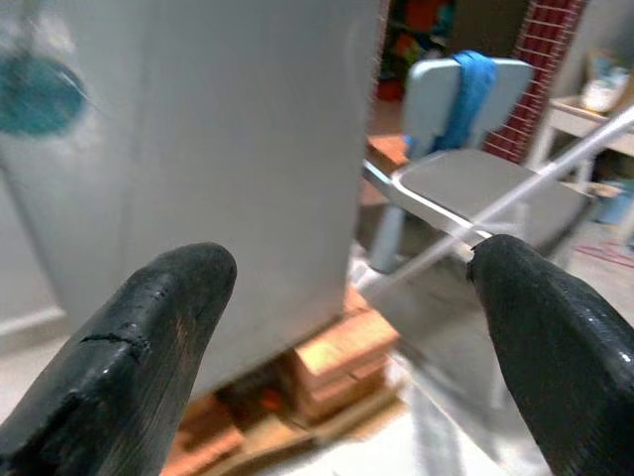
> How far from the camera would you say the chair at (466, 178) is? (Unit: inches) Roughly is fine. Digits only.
36
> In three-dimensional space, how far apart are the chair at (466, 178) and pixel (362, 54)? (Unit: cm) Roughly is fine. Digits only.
49
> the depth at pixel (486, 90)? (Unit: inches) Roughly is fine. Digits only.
37
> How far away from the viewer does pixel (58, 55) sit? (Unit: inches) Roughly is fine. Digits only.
13
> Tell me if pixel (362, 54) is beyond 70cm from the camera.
no
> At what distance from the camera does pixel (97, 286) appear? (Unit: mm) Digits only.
442
